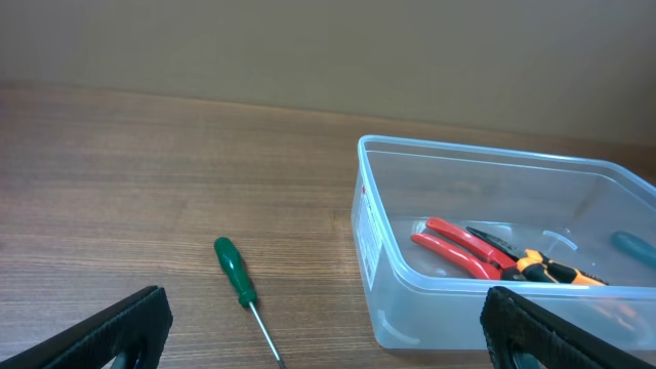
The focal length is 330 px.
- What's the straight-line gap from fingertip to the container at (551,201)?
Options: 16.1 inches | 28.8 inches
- 16.1 inches
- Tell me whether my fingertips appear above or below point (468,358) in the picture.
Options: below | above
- above
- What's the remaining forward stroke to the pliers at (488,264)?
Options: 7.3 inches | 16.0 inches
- 7.3 inches
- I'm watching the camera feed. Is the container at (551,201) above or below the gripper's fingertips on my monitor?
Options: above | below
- above
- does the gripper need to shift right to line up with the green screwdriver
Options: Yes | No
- No
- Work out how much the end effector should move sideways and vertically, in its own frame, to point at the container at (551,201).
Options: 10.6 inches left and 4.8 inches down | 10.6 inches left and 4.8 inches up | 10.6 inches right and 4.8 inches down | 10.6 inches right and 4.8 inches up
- 10.6 inches right and 4.8 inches down
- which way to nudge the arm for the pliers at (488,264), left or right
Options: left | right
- right
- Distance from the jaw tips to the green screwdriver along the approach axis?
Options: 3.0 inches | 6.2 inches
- 6.2 inches
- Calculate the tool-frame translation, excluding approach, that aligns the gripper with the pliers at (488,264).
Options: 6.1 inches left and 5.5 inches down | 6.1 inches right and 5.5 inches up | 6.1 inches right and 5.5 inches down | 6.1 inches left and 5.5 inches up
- 6.1 inches right and 5.5 inches down
